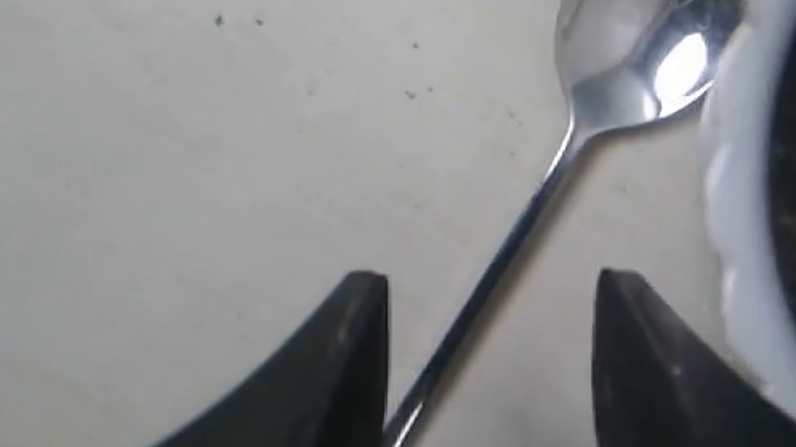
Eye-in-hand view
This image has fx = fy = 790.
What is the lateral distance, with direction, from the gripper tips to the spoon near (638, 39)? Use a full sentence.
With respect to the gripper tips, the lateral displacement of the spoon near (638, 39) is 31 mm right.
Find the distance between the spoon near (638, 39) and the camera. Use a full sentence.
Along the camera's viewing axis, the spoon near (638, 39) is 169 mm out.
From what the wrist cam shows, up or down to be dead-on the spoon near (638, 39)? Use a full sentence.
To line up on the spoon near (638, 39), the camera view shows the gripper should go up.
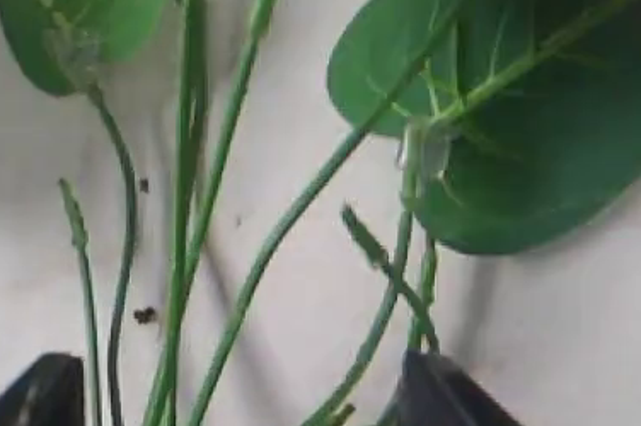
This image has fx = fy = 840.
What is the lateral distance, with direction, from the gripper tips to the leaf near (541, 106)? Use a full sentence.
With respect to the gripper tips, the lateral displacement of the leaf near (541, 106) is 71 mm right.
Find the distance between the leaf near (541, 106) and the camera. Use a full sentence.
Along the camera's viewing axis, the leaf near (541, 106) is 200 mm out.
From what the wrist cam shows, up or down to be dead-on the leaf near (541, 106)? Use a full sentence.
To line up on the leaf near (541, 106), the camera view shows the gripper should go up.
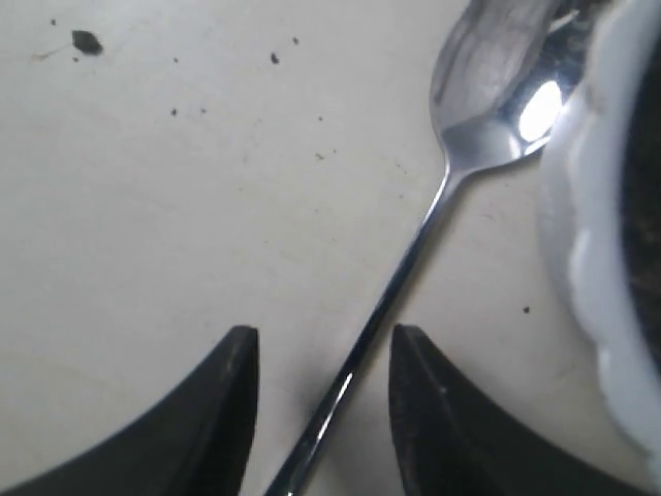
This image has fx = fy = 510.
What is the lateral distance, with direction, from the gripper tips to the spoon near (413, 258)? Use a full sentence.
With respect to the gripper tips, the lateral displacement of the spoon near (413, 258) is 25 mm right.
Find the distance between the spoon near (413, 258) and the camera. Use a full sentence.
Along the camera's viewing axis, the spoon near (413, 258) is 144 mm out.
From what the wrist cam shows, up or down to be dead-on the spoon near (413, 258)? Use a full sentence.
To line up on the spoon near (413, 258), the camera view shows the gripper should go up.
